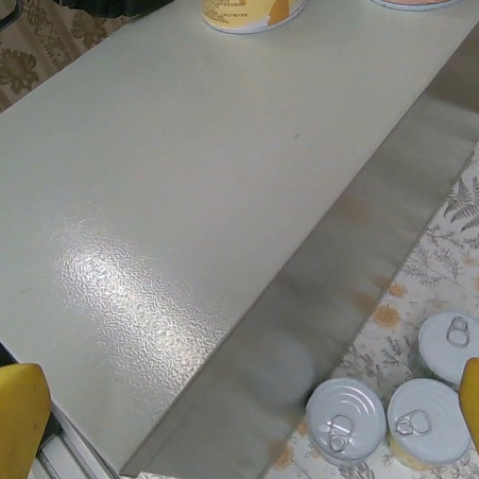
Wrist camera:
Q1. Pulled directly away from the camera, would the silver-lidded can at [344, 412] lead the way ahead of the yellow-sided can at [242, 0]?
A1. yes

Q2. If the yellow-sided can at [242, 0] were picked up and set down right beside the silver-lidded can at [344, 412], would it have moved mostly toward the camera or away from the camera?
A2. away from the camera

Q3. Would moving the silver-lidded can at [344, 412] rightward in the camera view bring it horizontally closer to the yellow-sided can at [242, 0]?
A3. no

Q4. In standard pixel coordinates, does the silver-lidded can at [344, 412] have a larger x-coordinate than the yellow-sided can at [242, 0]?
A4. yes

